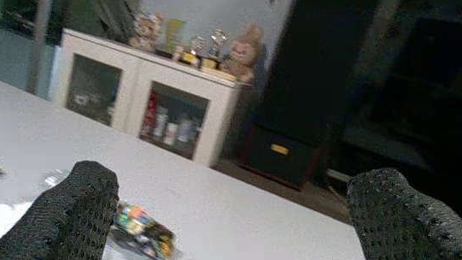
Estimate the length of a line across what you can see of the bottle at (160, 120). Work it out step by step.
Actual span ≈ 11.4 cm
Endpoints: (158, 137), (163, 107)
Apparent span = √((163 - 158)² + (137 - 107)²) = 30 px
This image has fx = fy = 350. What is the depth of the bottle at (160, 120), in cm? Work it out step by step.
Distance = focal length × actual span / apparent span = 350 × 11.4 / 30 = 133.0 cm
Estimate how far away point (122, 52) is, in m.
1.251
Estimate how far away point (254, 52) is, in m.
1.352
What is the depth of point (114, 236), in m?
0.410
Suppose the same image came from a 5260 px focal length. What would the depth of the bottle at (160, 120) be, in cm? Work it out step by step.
Distance = focal length × actual span / apparent span = 5260 × 11.4 / 30 = 1998.8 cm
